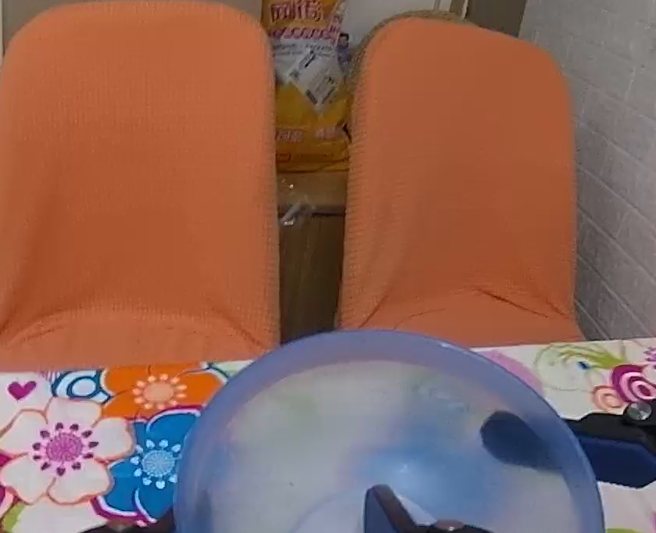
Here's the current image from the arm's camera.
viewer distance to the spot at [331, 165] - 111.8 cm
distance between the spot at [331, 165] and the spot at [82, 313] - 58.0 cm
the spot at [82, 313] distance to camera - 70.7 cm
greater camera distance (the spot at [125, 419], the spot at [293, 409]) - the spot at [125, 419]
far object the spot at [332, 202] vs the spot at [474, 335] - the spot at [332, 202]
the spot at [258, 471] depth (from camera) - 13.1 cm
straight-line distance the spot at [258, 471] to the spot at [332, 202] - 90.5 cm
